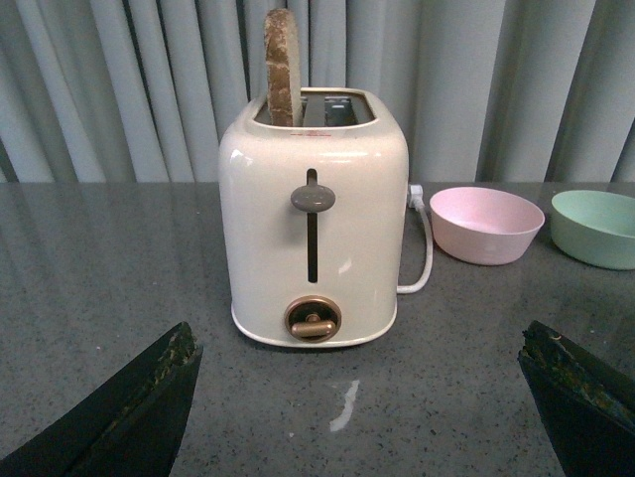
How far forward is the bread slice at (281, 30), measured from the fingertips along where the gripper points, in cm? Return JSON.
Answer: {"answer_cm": 23.7}
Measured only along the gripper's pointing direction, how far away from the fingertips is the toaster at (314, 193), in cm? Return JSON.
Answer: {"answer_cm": 11.8}
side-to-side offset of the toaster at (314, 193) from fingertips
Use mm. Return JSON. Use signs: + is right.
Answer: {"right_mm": -10}
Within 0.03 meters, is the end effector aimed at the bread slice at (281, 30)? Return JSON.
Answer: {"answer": false}
